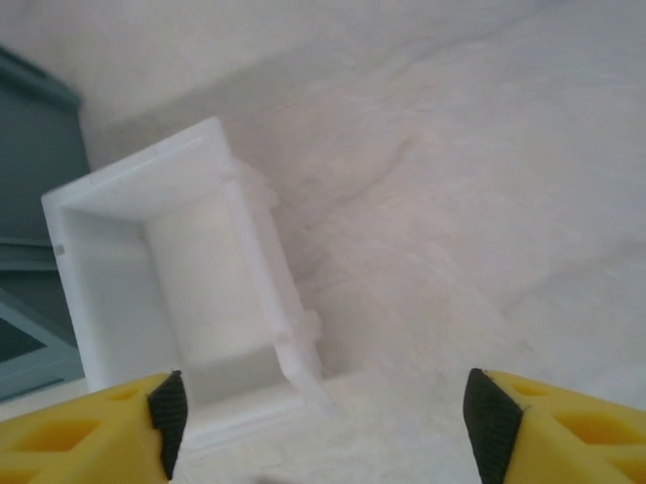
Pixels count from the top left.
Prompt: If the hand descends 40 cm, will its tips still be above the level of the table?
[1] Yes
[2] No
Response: [2]

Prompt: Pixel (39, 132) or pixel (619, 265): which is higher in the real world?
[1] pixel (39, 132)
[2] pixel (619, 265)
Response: [1]

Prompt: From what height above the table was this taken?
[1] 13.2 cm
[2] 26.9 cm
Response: [2]

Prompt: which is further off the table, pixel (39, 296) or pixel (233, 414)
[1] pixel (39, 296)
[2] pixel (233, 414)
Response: [1]

